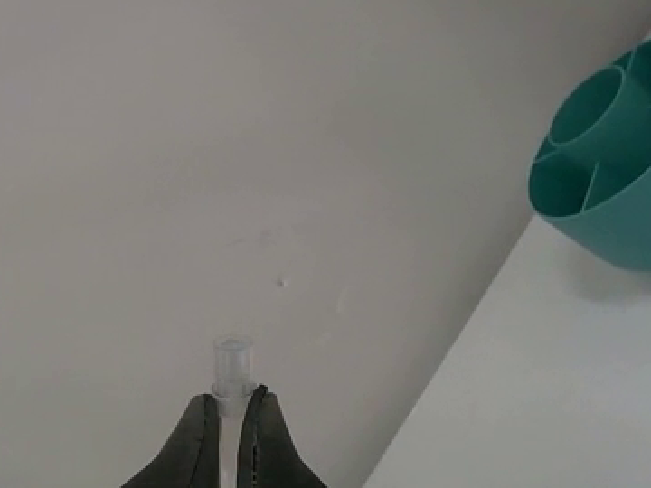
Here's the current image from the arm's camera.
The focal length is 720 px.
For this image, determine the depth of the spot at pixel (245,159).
67.7 cm

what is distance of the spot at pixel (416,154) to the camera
71.9 cm

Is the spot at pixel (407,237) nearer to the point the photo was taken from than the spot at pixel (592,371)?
no

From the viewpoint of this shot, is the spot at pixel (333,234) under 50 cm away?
no

